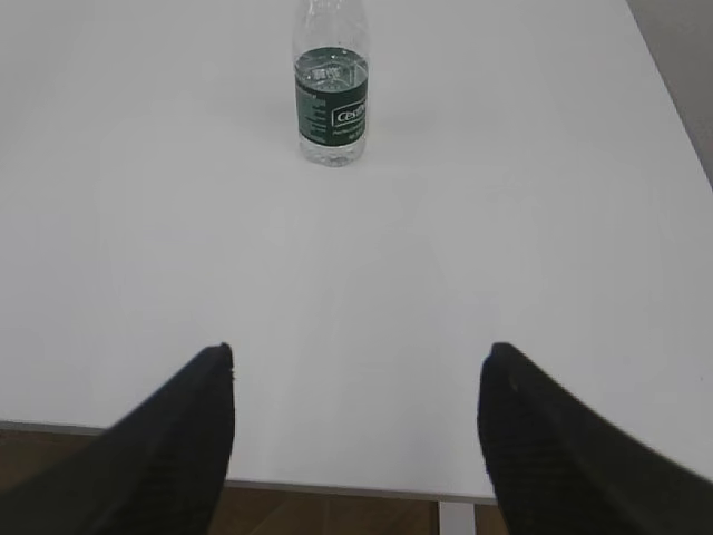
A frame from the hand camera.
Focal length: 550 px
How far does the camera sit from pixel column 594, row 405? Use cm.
34.9 cm.
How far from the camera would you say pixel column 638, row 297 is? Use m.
0.401 m.
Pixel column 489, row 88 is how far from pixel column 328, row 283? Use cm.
28.3 cm.
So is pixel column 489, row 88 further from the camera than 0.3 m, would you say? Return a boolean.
True
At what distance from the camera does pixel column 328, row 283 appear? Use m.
0.400 m.
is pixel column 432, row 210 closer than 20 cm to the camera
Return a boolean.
False
